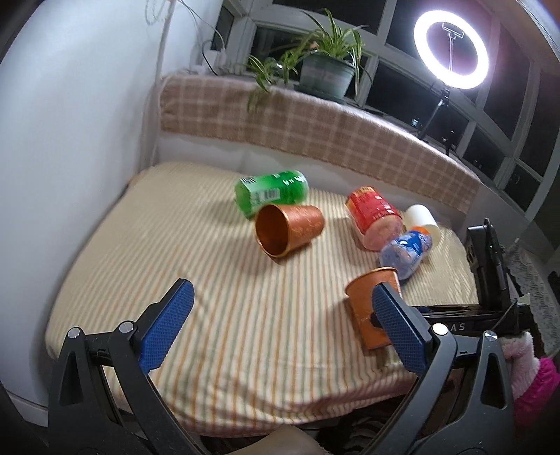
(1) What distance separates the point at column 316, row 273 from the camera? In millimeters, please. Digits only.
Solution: 294
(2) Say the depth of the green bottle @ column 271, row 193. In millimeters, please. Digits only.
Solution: 342
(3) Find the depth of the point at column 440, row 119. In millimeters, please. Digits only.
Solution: 1037
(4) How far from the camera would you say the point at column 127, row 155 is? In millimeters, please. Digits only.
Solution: 354
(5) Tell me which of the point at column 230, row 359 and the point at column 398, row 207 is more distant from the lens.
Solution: point at column 398, row 207
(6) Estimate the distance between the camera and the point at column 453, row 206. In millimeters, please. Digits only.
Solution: 522
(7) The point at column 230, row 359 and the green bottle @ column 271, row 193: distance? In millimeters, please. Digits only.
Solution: 247
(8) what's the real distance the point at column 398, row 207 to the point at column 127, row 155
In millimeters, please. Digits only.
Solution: 686
